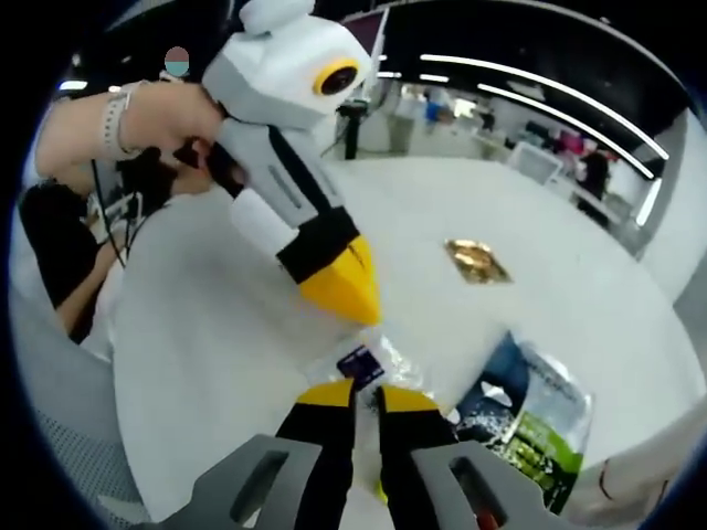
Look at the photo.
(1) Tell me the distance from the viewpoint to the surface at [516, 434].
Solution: 9.6 centimeters
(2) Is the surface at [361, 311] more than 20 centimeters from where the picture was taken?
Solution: no
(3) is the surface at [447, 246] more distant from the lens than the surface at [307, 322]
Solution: yes
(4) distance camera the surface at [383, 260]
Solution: 20.9 centimeters
